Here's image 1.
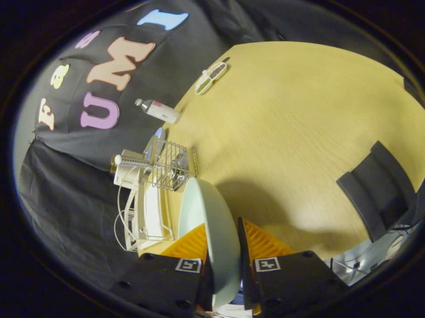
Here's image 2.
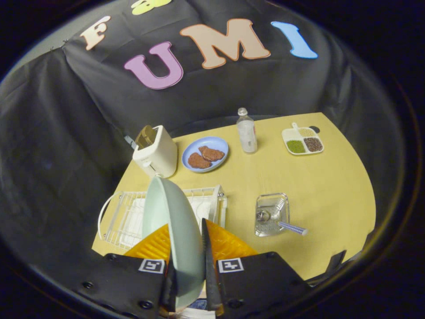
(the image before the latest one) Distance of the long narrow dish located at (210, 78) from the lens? 43.7 cm
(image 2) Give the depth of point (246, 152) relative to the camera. 57.0 cm
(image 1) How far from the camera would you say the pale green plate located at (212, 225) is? 9.3 cm
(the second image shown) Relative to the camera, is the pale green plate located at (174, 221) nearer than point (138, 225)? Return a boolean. True
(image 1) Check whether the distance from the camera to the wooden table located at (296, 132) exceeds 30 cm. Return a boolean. False
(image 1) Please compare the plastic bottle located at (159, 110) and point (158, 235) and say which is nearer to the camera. Point (158, 235)
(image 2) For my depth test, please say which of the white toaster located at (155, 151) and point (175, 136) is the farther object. Point (175, 136)
